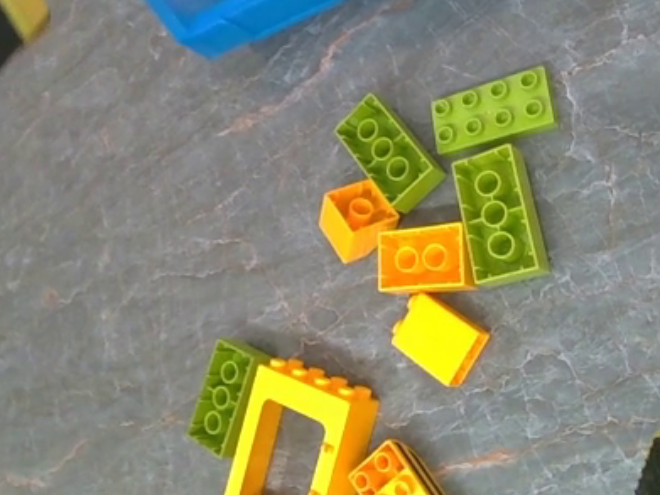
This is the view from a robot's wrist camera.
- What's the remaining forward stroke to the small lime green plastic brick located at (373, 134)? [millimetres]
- About 286 mm along the axis.
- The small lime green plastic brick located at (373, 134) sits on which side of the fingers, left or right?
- Right for the small lime green plastic brick located at (373, 134).
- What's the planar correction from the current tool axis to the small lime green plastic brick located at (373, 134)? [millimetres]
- The in-plane displacement from the gripper axis to the small lime green plastic brick located at (373, 134) amounts to 35 mm to the right and 53 mm down.
